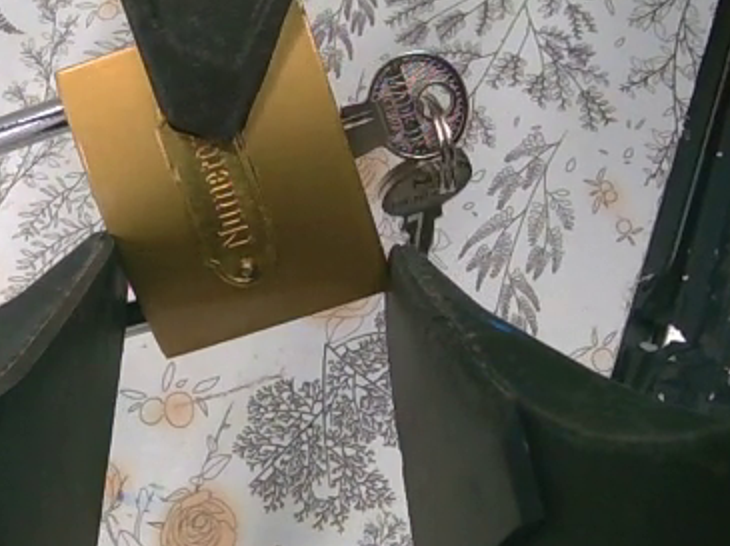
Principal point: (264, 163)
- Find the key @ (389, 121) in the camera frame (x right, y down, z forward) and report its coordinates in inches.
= (0.9, -0.3, 5.5)
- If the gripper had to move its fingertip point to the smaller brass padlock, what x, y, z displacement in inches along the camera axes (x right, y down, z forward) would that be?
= (-0.1, -0.2, -0.5)
